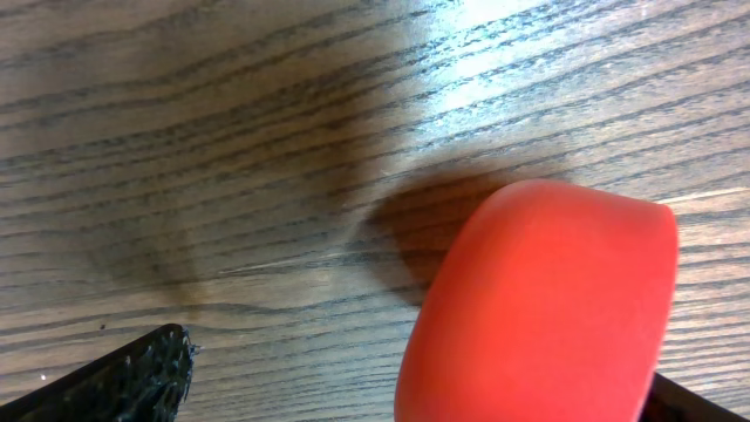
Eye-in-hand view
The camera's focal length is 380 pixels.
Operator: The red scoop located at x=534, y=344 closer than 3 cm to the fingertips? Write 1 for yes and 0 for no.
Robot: 0
